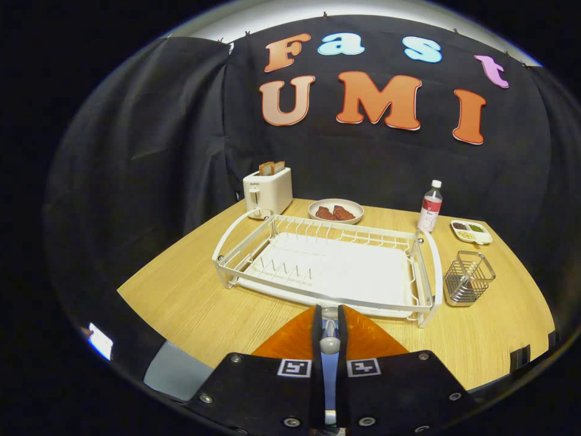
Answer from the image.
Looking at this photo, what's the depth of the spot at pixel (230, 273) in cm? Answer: about 32.0 centimetres
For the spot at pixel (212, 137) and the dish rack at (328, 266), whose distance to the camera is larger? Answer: the spot at pixel (212, 137)
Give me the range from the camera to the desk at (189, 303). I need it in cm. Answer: about 30.7 centimetres
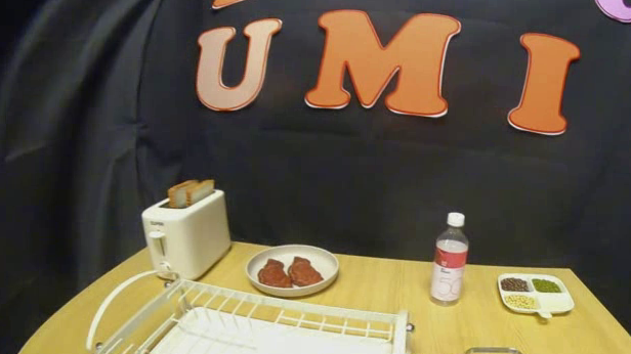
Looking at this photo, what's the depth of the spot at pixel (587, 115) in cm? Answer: about 59.2 centimetres
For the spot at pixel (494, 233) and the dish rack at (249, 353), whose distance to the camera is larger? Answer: the spot at pixel (494, 233)
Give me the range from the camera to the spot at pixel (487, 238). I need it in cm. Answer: about 72.0 centimetres
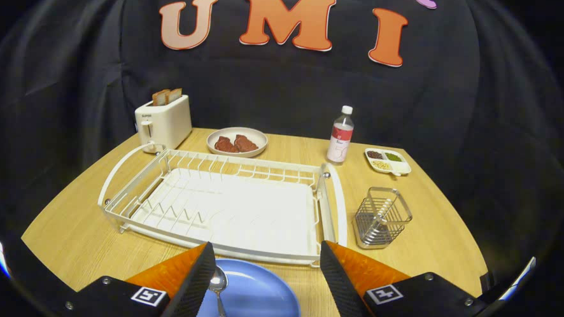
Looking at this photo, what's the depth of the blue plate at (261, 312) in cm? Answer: about 19.8 centimetres
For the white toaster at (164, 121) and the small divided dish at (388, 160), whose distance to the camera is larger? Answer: the small divided dish
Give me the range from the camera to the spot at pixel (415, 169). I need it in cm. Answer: about 60.5 centimetres
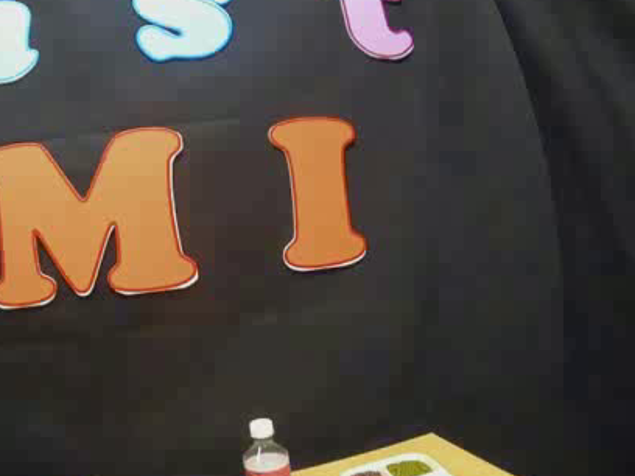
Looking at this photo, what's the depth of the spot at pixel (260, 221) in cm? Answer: about 82.4 centimetres
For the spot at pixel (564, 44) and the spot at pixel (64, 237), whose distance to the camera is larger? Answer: the spot at pixel (564, 44)
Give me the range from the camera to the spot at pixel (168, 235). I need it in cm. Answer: about 77.5 centimetres
